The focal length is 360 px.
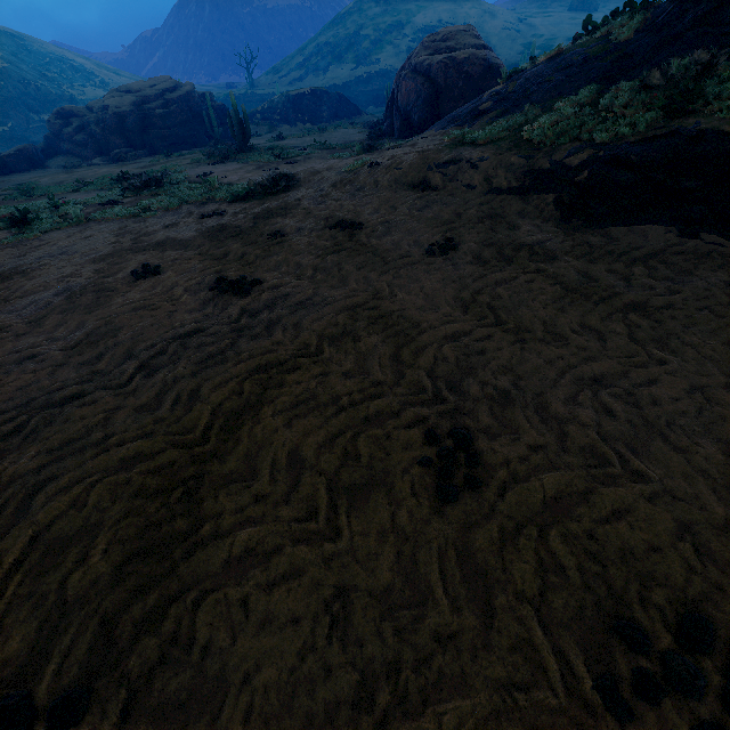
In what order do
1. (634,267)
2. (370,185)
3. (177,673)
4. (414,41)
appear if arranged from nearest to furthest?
(177,673), (634,267), (370,185), (414,41)

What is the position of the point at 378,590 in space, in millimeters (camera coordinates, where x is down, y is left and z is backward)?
(1221, -71, -1978)

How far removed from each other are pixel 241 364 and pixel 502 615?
10.1 feet

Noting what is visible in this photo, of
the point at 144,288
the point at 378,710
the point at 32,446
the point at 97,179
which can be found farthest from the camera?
the point at 97,179

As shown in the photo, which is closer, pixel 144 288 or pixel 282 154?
pixel 144 288

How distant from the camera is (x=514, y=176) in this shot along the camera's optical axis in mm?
7121

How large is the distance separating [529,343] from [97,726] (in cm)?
389

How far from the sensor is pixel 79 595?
209 cm

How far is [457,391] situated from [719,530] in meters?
1.78

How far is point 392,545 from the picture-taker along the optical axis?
2.16m

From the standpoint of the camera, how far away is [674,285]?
4.09 metres

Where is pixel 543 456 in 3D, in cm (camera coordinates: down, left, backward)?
(64, -125, -256)

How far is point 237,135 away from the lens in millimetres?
20375

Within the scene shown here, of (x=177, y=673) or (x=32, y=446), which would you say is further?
(x=32, y=446)

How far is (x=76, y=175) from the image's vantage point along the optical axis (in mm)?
21172

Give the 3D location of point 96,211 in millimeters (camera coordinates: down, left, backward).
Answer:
(-4916, 8607, -11695)

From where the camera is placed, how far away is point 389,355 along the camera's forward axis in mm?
3688

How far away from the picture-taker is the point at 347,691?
164 cm

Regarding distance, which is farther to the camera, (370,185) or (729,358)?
(370,185)

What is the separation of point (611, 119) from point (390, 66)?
68338mm

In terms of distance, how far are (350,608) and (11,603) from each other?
1947mm

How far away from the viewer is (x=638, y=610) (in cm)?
179

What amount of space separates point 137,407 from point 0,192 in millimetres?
23935
